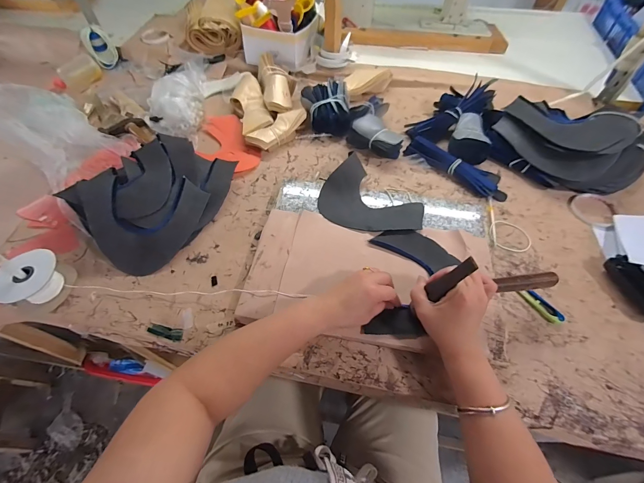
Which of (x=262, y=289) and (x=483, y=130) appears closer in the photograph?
(x=262, y=289)

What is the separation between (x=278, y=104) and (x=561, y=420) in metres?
0.760

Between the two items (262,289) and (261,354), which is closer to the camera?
(261,354)

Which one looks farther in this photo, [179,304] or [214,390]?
[179,304]

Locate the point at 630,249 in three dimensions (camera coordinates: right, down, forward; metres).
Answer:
(0.524, 0.014, 0.519)

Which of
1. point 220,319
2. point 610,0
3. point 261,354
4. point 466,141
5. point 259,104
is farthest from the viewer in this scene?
point 610,0

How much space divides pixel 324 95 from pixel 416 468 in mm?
746

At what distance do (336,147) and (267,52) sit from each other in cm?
33.0

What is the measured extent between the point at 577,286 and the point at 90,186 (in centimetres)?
84.2

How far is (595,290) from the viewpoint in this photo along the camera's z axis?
1.653 feet

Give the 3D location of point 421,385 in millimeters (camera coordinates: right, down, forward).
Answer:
(141, 202, 429)

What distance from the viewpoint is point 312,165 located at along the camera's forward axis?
670mm

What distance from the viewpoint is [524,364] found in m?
0.443

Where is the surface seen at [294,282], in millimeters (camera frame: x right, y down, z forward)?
(-44, 66, 490)

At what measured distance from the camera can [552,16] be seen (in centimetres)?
99.7

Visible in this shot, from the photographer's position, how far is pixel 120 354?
917mm

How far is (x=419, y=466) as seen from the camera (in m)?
0.516

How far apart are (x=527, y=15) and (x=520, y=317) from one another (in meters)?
1.077

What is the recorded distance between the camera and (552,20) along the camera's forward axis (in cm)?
98.8

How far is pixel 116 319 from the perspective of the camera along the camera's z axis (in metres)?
0.475

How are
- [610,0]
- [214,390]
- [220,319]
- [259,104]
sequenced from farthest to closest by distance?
[610,0] > [259,104] > [220,319] > [214,390]

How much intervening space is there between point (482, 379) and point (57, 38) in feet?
4.560

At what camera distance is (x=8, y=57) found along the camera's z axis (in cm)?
93.7
